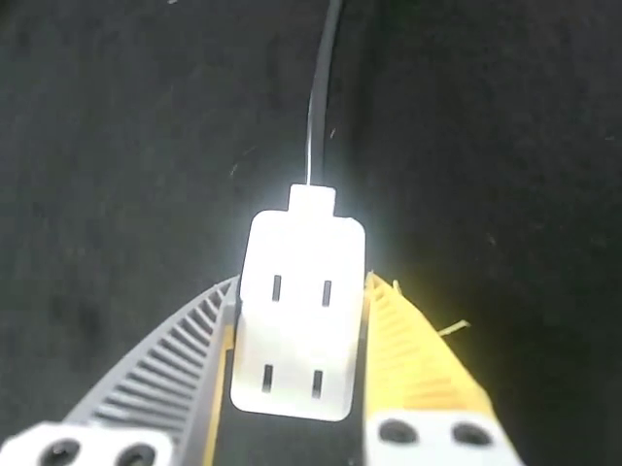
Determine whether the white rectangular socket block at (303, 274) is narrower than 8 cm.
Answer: yes
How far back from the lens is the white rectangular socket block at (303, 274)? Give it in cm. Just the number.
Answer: 11.5
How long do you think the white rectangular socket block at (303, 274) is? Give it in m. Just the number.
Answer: 0.060
